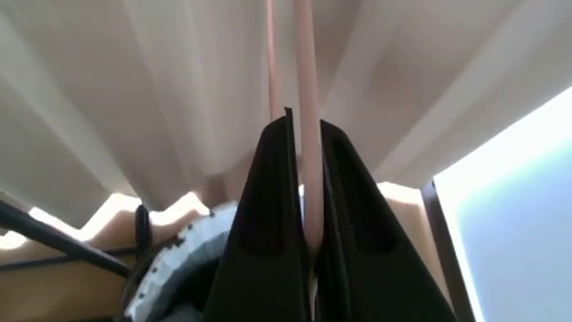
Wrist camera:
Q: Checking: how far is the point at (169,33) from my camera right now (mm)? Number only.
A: 418
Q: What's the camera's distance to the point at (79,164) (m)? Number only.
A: 0.748
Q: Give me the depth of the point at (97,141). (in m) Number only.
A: 0.615
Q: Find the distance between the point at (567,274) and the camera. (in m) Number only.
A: 0.754
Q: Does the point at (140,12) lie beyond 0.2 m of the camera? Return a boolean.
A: True
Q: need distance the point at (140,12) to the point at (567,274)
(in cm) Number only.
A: 85.6
